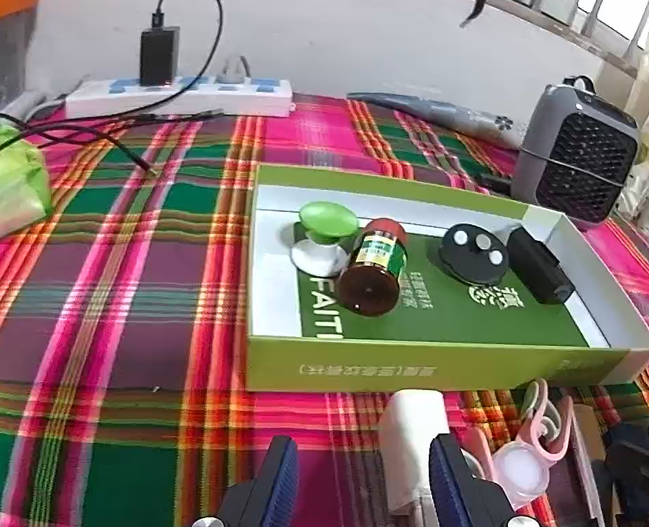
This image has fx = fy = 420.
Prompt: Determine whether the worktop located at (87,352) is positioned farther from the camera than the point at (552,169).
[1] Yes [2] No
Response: [2]

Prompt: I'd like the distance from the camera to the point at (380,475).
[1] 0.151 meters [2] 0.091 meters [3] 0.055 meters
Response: [1]

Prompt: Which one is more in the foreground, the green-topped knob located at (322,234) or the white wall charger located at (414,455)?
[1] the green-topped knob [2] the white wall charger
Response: [2]

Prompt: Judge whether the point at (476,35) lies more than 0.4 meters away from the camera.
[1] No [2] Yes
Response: [2]

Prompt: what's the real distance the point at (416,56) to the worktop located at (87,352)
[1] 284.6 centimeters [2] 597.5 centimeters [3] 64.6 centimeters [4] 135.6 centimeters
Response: [3]

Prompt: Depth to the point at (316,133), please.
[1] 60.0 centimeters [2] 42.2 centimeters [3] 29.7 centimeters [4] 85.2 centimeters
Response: [2]

